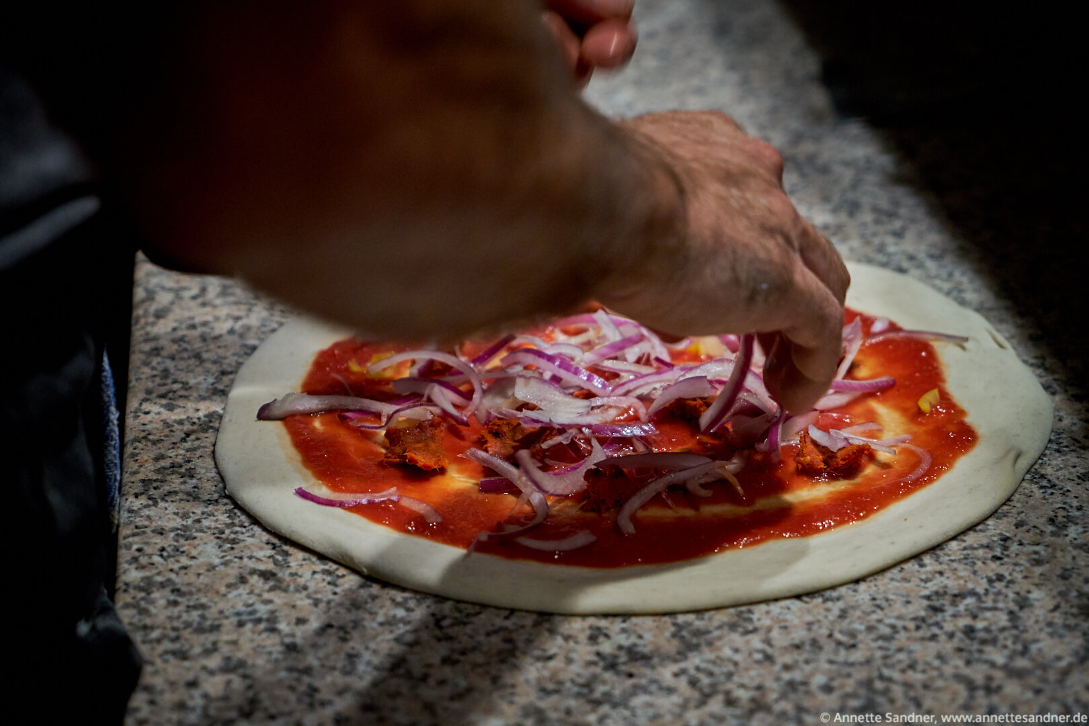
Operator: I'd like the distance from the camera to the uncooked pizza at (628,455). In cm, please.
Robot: 55.7 cm
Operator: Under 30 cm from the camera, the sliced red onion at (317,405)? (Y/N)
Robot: N
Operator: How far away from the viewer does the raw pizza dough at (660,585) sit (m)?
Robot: 0.506 m
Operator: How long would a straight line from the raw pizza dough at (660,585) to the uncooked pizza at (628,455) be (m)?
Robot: 0.067 m
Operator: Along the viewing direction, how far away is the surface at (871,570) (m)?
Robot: 0.511 m
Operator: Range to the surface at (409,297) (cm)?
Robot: 40.5 cm
